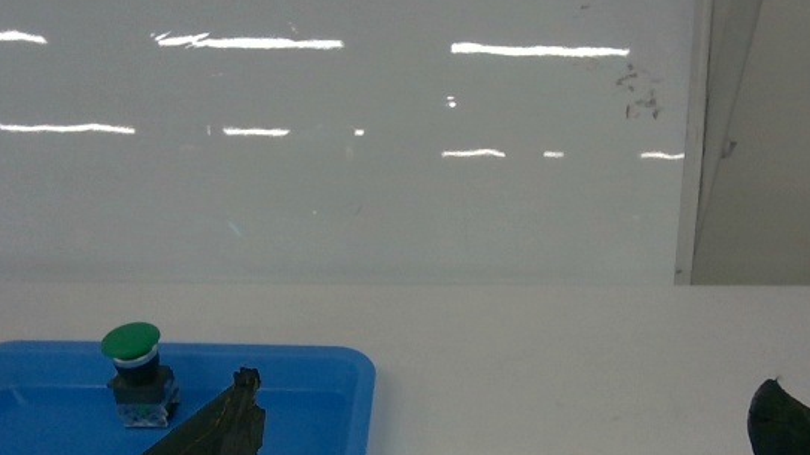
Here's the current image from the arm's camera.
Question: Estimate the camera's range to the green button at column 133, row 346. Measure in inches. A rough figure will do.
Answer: The camera is 16 in from the green button at column 133, row 346.

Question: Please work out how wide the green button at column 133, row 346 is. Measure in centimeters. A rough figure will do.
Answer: Somewhere near 4 cm.

